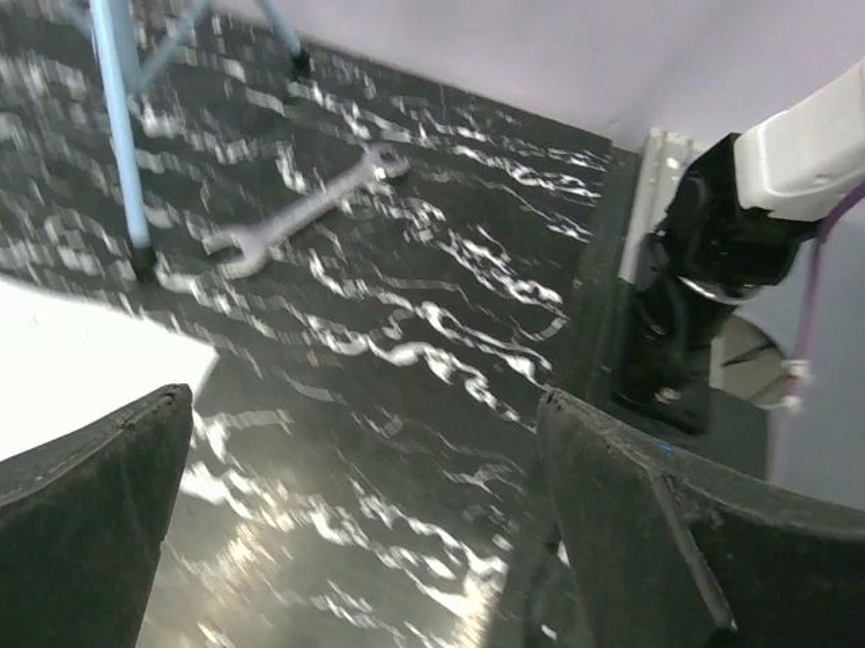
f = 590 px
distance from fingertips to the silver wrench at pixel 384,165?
About 43.5 cm from the silver wrench at pixel 384,165.
